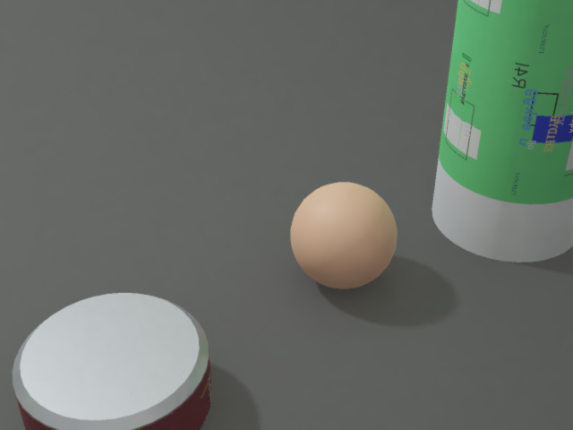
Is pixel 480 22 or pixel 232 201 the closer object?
pixel 480 22

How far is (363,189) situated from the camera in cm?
42.5

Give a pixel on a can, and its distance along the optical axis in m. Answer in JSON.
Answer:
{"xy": [115, 367], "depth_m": 0.349}

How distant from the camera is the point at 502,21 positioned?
391 mm

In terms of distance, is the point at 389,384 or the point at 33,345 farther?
the point at 389,384

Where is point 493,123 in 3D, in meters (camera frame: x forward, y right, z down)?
(0.420, 0.107, -0.047)

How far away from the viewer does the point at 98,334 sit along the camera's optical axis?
0.37m

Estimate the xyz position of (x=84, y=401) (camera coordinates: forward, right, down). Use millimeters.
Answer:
(334, -83, 76)

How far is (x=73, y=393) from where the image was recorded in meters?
0.34

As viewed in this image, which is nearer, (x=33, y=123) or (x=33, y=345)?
(x=33, y=345)

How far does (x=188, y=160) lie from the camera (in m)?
0.55

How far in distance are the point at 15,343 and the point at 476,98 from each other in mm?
265

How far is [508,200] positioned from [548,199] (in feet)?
0.07

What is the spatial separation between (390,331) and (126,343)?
0.14m

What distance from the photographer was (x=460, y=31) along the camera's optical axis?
0.42m

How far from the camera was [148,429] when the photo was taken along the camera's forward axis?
33.1cm

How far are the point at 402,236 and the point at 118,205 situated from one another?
17.6cm

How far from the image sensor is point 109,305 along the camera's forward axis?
1.250 feet
